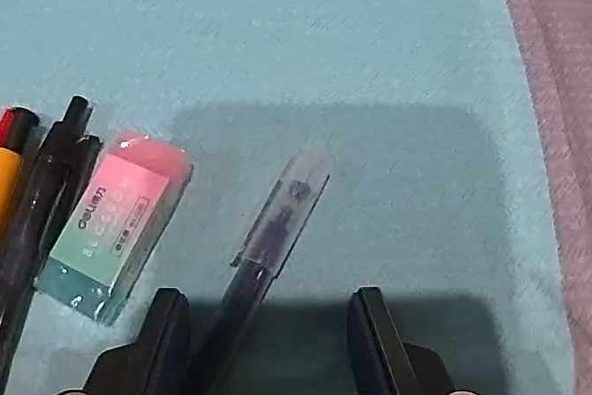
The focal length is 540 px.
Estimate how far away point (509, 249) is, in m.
0.13
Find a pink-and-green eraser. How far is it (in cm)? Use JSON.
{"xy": [118, 236], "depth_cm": 12.3}
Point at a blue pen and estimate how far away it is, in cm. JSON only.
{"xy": [267, 240], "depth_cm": 13.3}
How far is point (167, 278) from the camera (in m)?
0.13
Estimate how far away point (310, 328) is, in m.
0.12
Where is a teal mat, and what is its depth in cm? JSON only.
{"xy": [320, 21], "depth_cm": 16.4}
